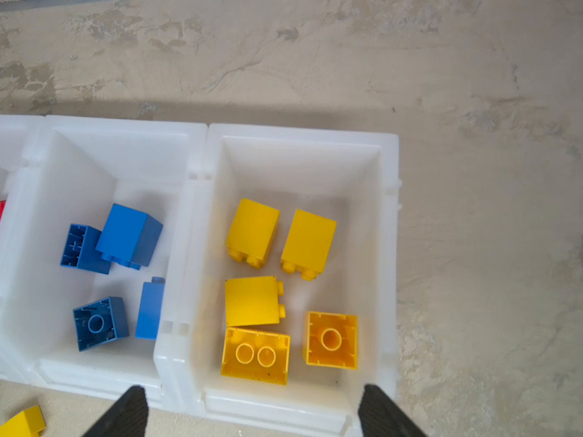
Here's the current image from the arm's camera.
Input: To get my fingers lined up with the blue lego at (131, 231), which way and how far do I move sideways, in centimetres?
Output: Left 9.4 centimetres.
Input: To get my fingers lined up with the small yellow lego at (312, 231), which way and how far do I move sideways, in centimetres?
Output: Right 4.6 centimetres.
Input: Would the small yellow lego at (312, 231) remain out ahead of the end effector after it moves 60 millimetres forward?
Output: Yes.
